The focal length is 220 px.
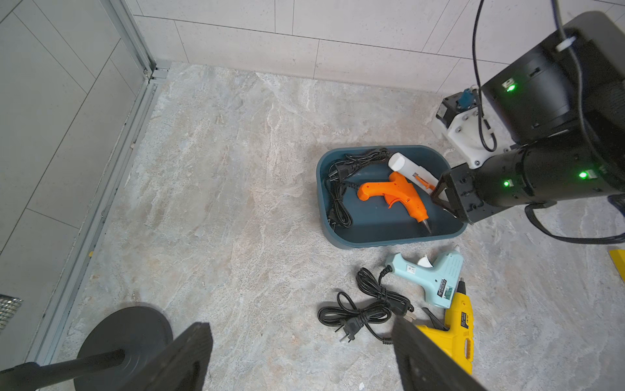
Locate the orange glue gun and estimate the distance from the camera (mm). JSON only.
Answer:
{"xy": [392, 195], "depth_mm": 404}

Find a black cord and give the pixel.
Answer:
(355,161)

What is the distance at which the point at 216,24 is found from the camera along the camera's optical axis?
466 millimetres

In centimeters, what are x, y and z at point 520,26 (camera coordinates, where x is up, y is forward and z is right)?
(34.2, 44.7, 44.4)

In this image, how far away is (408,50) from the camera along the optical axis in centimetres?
50.0

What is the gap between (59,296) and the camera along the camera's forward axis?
1.054 feet

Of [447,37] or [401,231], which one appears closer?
[401,231]

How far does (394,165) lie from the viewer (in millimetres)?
394

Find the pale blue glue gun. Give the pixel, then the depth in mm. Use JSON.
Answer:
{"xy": [436, 274], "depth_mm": 349}

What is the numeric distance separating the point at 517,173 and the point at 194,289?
0.431m

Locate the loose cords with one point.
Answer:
[358,316]

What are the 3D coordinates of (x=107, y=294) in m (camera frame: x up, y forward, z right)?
(-0.119, 0.313, -0.281)

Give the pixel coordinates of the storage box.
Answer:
[338, 234]

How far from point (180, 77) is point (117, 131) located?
0.551 feet

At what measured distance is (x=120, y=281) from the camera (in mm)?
321

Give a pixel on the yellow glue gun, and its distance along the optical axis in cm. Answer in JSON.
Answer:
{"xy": [460, 324], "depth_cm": 32.3}

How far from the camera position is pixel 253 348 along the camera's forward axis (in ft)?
1.006

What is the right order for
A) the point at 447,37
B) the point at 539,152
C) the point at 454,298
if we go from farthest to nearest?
the point at 447,37 → the point at 454,298 → the point at 539,152

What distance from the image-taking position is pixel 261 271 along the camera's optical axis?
1.134ft

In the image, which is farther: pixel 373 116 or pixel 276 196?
pixel 373 116

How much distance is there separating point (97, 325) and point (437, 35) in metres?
0.767

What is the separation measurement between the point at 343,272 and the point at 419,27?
50.0 centimetres

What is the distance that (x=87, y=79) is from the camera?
1.240ft
